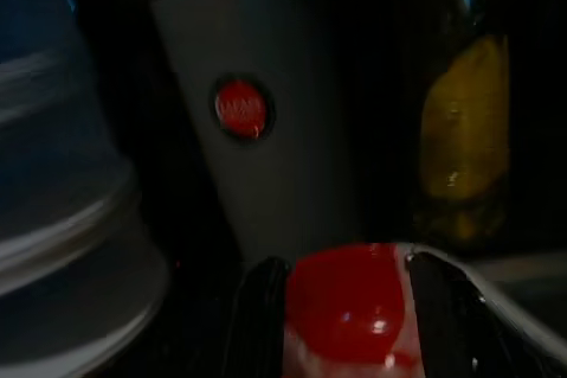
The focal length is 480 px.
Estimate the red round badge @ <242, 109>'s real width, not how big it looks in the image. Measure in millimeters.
about 39 millimeters
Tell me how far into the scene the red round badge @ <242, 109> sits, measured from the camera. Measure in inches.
about 13.0 inches
